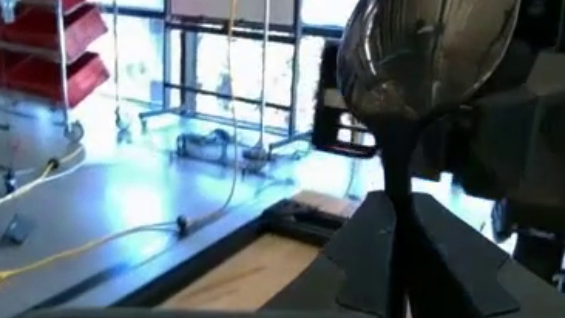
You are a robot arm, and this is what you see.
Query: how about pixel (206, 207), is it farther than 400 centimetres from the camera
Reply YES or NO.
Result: NO
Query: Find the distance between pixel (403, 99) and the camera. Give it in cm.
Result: 10.1 centimetres
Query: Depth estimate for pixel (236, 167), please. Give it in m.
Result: 3.250 metres
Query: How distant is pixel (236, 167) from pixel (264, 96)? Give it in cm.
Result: 62.9 centimetres
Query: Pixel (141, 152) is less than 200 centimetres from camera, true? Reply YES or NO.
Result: NO
